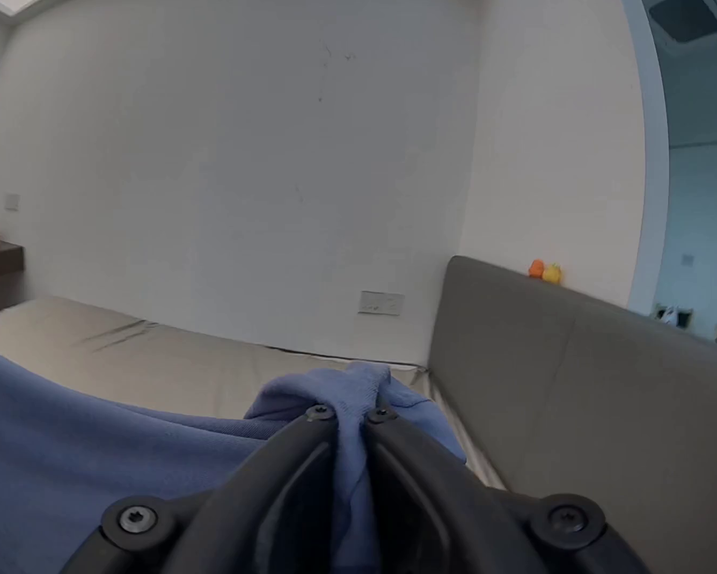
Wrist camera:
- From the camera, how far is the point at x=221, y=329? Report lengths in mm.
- Approx. 1187mm
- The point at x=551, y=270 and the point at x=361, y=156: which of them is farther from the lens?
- The point at x=361, y=156
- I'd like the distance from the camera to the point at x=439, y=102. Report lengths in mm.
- Approx. 1102mm
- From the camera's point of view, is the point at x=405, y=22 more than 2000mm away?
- No
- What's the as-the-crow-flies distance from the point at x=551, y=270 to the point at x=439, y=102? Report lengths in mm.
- Approx. 880mm
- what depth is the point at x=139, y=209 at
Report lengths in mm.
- Approx. 1051mm
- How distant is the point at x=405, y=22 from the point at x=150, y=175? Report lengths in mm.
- Approx. 1314mm
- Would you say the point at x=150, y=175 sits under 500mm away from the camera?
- No
